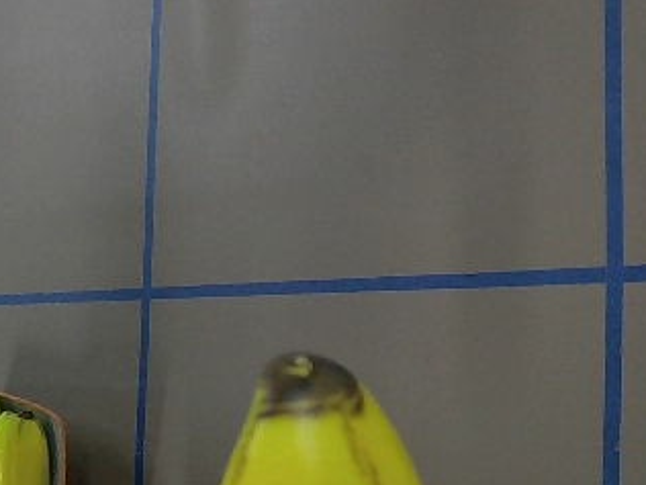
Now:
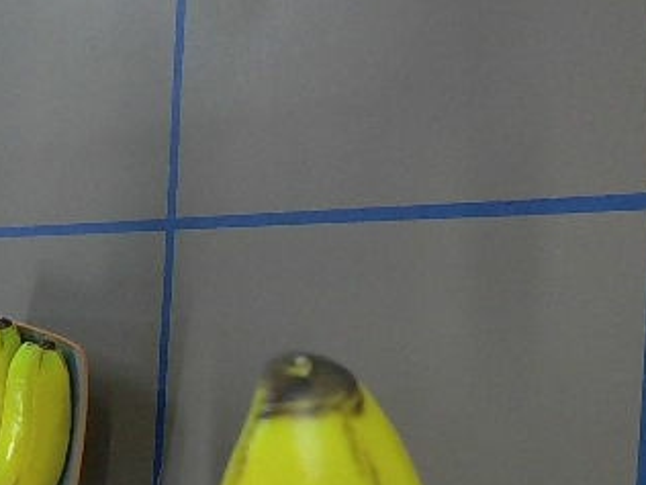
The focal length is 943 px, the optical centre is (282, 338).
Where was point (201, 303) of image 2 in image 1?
[177, 371]
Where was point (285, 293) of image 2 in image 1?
[258, 362]
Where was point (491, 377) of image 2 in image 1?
[458, 444]
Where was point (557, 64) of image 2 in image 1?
[512, 143]
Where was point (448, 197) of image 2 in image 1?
[413, 269]
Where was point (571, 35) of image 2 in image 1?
[525, 116]
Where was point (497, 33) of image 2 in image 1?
[455, 113]
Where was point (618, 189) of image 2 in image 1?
[573, 262]
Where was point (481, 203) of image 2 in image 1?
[444, 275]
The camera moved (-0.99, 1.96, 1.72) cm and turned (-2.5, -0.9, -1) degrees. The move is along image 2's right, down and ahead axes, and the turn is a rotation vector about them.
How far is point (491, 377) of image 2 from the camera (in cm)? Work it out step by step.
In image 1: (458, 444)
Lens distortion: small
With the camera's turn undone = (458, 444) rotated by (2.5, 0.9, 1) degrees = (471, 406)
Shift in y = 406 - 377 = 29 px
Pixels from centre = 406 - 338 = 68 px
Depth = (focal length * move down - pixels from centre * move ahead) / shift = (943 * 1.96 - 68 * 1.72) / 29 = (1848.28 - 116.96) / 29 = 1731.32 / 29 = 59.7 cm
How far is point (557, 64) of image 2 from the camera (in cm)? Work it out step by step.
In image 1: (512, 143)
Lens distortion: small
With the camera's turn undone = (512, 143) rotated by (2.5, 0.9, 1) degrees = (534, 103)
Shift in y = 103 - 64 = 39 px
Pixels from centre = 103 - 338 = -235 px
Depth = (focal length * move down - pixels from centre * move ahead) / shift = (943 * 1.96 - (-235) * 1.72) / 39 = (1848.28 - (-404.2)) / 39 = 2252.48 / 39 = 57.8 cm
